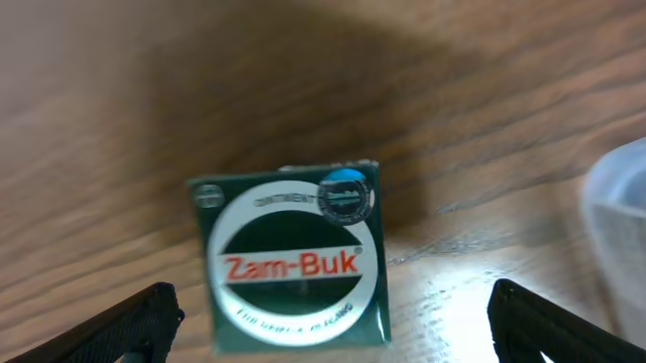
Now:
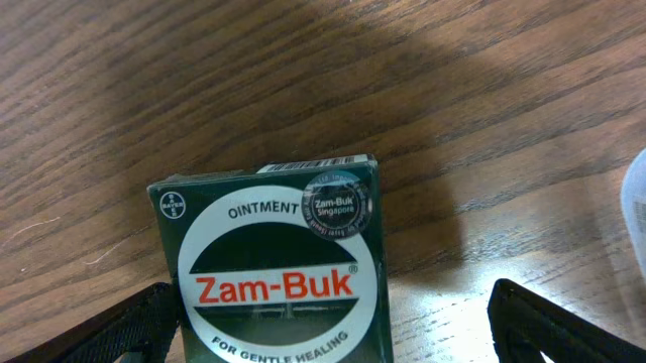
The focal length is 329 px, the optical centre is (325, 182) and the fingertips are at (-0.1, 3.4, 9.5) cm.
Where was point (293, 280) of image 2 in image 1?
[308, 259]
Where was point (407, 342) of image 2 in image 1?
[401, 324]
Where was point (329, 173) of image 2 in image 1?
[340, 171]
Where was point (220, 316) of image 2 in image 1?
[245, 290]
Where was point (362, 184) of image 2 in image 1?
[367, 180]
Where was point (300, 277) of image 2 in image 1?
[314, 257]
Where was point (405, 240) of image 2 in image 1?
[400, 233]
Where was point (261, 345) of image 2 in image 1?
[279, 316]
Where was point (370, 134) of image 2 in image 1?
[371, 142]
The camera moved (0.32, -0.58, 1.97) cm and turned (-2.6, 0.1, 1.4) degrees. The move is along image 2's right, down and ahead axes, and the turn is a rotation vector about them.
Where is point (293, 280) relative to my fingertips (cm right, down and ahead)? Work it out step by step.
Same point in image 1: (308, 259)
Lens distortion: small
Corrected for the turn = (308, 259) rotated by (2.6, -0.1, -1.4) degrees = (309, 244)
Parallax in y = 244 − 280 = -36 px
Pixels from centre = 244 − 182 = 62 px
Depth = (focal length × move down − pixels from centre × move ahead) / parallax = (329 × (-0.58) − 62 × 1.97) / (-36) = (-190.82 − 122.14) / (-36) = -312.96 / (-36) = 8.7 cm
Right of the camera = (x − centre x) × depth / focal length = (293 − 325) × 8.7 / 329 = -0.8 cm
Down from the camera = (y − centre y) × depth / focal length = (280 − 182) × 8.7 / 329 = 2.6 cm
From the fingertips = (right, down, depth) − fingertips = (-0.8, 2.6, 8.7) − (-0.1, 3.4, 9.5) = (-0.7, -0.8, -0.8) cm
If I closed now, would that point be between the fingertips? maybe
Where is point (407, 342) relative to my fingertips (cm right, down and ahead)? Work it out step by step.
Same point in image 1: (401, 324)
Lens distortion: small
Corrected for the turn = (401, 324) rotated by (2.6, -0.1, -1.4) degrees = (402, 305)
Parallax in y = 305 − 342 = -37 px
Pixels from centre = 305 − 182 = 123 px
Depth = (focal length × move down − pixels from centre × move ahead) / parallax = (329 × (-0.58) − 123 × 1.97) / (-37) = (-190.82 − 242.31) / (-37) = -433.13 / (-37) = 11.7 cm
Right of the camera = (x − centre x) × depth / focal length = (407 − 325) × 11.7 / 329 = 2.9 cm
Down from the camera = (y − centre y) × depth / focal length = (342 − 182) × 11.7 / 329 = 5.7 cm
From the fingertips = (right, down, depth) − fingertips = (2.9, 5.7, 11.7) − (-0.1, 3.4, 9.5) = (3.0, 2.3, 2.2) cm
If I closed now, would that point be between the fingertips? no
